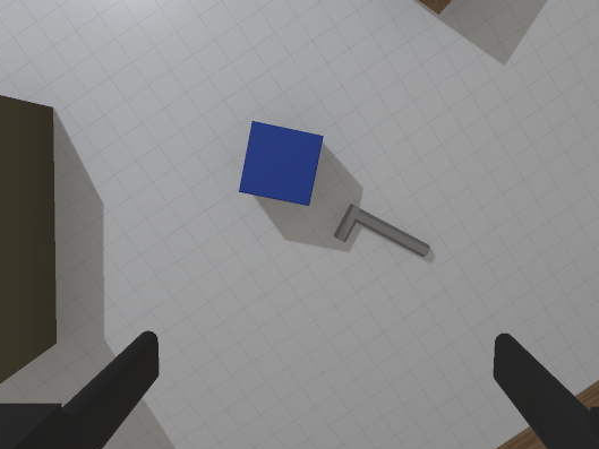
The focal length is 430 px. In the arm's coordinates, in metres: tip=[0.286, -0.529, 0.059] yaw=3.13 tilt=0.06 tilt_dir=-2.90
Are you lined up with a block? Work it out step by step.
Block: pixel (281, 163)
Spot straight below the gripper: (315, 260)
Offset right in the image ≈ -0.019 m
Offset up in the image ≈ 0.060 m
Image right, in the arm's axes = (cos(yaw), sin(yaw)) = (cos(3.13), sin(3.13)) = (-1.000, 0.012)
Image up, in the arm's axes = (-sin(yaw), cos(yaw)) = (-0.012, -1.000)
Move = offset right × image right + offset up × image up = -0.019 × (-1.000, 0.012) + 0.060 × (-0.012, -1.000) = (0.018, -0.060) m
Goal = tip + move = (0.286, -0.529) + (0.018, -0.060) = (0.304, -0.589) m
Length of the move = √(0.018² + (-0.060)²) = 0.063 m
Lined up (within 0.02 m)? 0.063 ≥ 0.02, so no
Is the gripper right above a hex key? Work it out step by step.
Hex key: pixel (378, 229)
Spot straight below the gripper: (315, 260)
Offset right in the image ≈ 0.038 m
Offset up in the image ≈ 0.021 m
Image right, in the arm's axes = (cos(yaw), sin(yaw)) = (cos(3.13), sin(3.13)) = (-1.000, 0.012)
Image up, in the arm's axes = (-sin(yaw), cos(yaw)) = (-0.012, -1.000)
Move = offset right × image right + offset up × image up = 0.038 × (-1.000, 0.012) + 0.021 × (-0.012, -1.000) = (-0.038, -0.021) m
Goal = tip + move = (0.286, -0.529) + (-0.038, -0.021) = (0.248, -0.550) m
Length of the move = √((-0.038)² + (-0.021)²) = 0.043 m
Lined up (within 0.02 m)? 0.043 ≥ 0.02, so no
